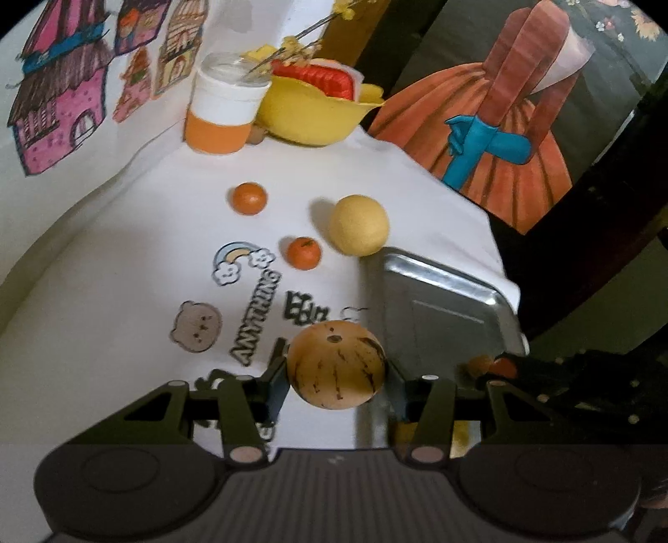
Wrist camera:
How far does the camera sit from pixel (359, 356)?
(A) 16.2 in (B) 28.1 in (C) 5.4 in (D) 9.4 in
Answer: C
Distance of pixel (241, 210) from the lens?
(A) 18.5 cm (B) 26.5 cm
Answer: B
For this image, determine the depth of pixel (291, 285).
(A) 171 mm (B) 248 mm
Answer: B
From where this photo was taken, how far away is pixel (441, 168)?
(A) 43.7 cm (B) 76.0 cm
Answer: B
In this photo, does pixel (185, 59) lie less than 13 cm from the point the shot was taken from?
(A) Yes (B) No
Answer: B
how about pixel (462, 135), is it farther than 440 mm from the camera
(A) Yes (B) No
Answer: A
